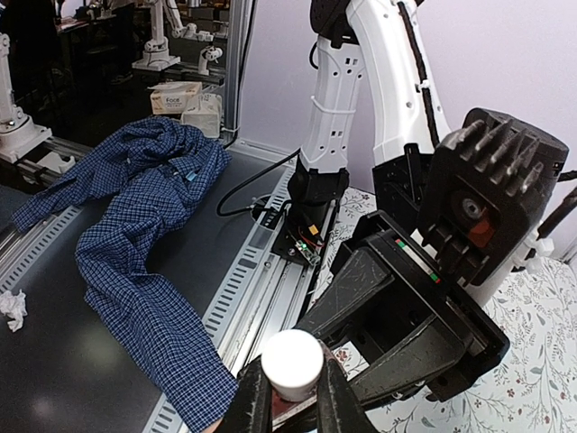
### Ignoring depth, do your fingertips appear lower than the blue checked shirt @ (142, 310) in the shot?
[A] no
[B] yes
B

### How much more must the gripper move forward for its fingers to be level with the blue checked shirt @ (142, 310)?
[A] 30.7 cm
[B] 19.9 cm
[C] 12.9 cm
B

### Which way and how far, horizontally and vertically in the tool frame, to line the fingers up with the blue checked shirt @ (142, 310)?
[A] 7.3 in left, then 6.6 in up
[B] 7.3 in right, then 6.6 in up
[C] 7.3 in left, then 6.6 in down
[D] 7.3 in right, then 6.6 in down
C

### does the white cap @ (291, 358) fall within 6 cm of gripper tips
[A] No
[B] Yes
B

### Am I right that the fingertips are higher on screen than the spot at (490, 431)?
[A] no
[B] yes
B

